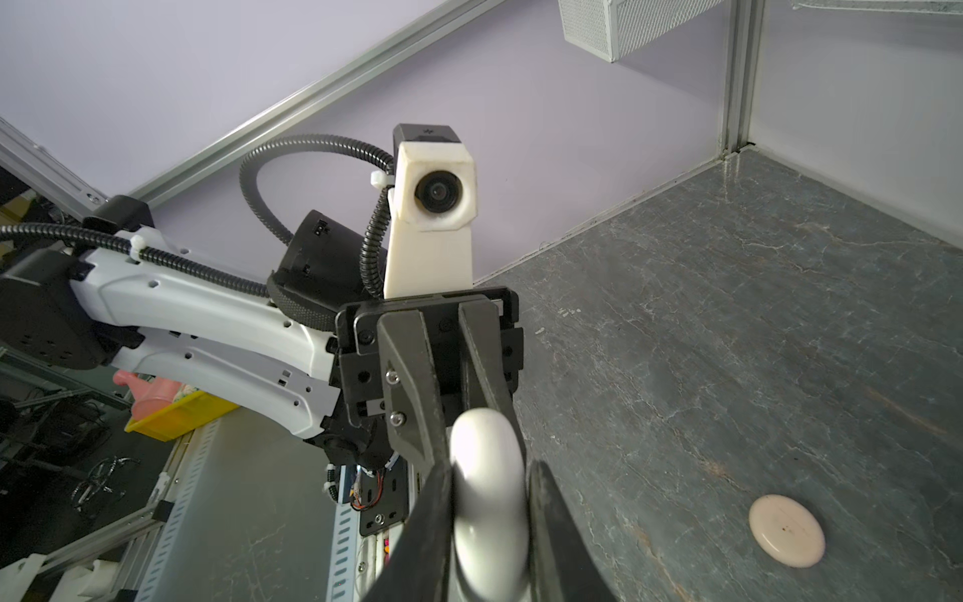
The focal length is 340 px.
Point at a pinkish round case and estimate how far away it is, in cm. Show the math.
Pixel: (786, 530)
Endpoints: (766, 553), (806, 509)
Apparent span = √((806 - 766)² + (553 - 509)²) = 59 px
True span ≈ 5.0 cm
Depth = focal length × true span / apparent span = 340 × 5.0 / 59 = 28.8 cm
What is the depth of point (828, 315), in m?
0.391
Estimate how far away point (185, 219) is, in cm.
52.5
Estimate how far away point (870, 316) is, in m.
0.374
